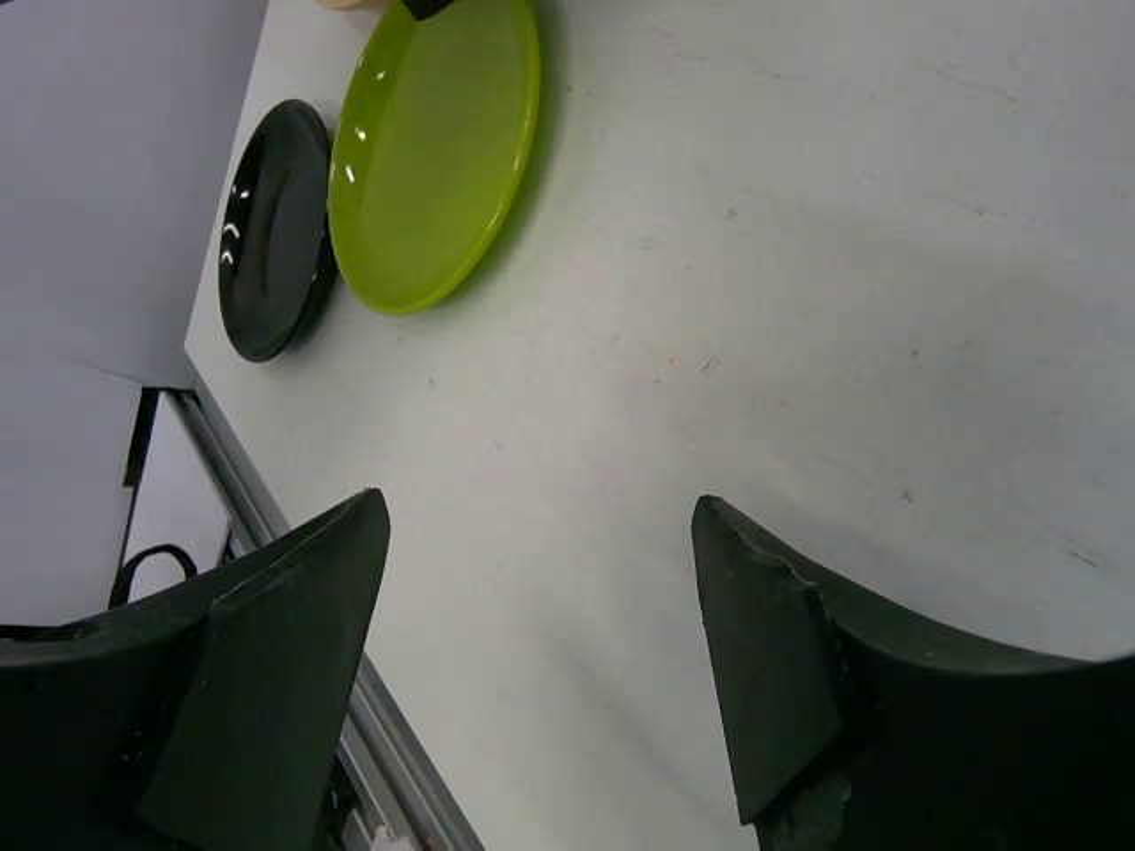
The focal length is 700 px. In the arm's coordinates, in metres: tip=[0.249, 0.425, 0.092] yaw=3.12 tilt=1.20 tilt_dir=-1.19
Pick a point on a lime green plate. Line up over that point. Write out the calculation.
Lime green plate: at (435, 151)
Going straight down, the gripper lands at: (723, 520)
Gap right in the picture ≈ -0.131 m
Gap up in the picture ≈ 0.162 m
Picture right, in the arm's axes = (cos(yaw), sin(yaw)) = (cos(3.12), sin(3.12)) = (-1.000, 0.022)
Picture up, in the arm's axes = (-sin(yaw), cos(yaw)) = (-0.022, -1.000)
Move = gap right * picture right + gap up * picture up = -0.131 * (-1.000, 0.022) + 0.162 * (-0.022, -1.000) = (0.127, -0.165) m
Target = tip + move = (0.249, 0.425) + (0.127, -0.165) = (0.376, 0.260) m
Length of the move = sqrt(0.127^2 + (-0.165)^2) = 0.208 m
Lined up before moving (within 0.02 m)? 0.208 >= 0.02, so no
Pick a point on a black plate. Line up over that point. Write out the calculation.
Black plate: at (275, 204)
Going straight down, the gripper lands at: (723, 520)
Gap right in the picture ≈ -0.295 m
Gap up in the picture ≈ 0.195 m
Picture right, in the arm's axes = (cos(yaw), sin(yaw)) = (cos(3.12), sin(3.12)) = (-1.000, 0.022)
Picture up, in the arm's axes = (-sin(yaw), cos(yaw)) = (-0.022, -1.000)
Move = gap right * picture right + gap up * picture up = -0.295 * (-1.000, 0.022) + 0.195 * (-0.022, -1.000) = (0.291, -0.201) m
Target = tip + move = (0.249, 0.425) + (0.291, -0.201) = (0.540, 0.224) m
Length of the move = sqrt(0.291^2 + (-0.201)^2) = 0.354 m
Lined up before moving (within 0.02 m)? 0.354 >= 0.02, so no
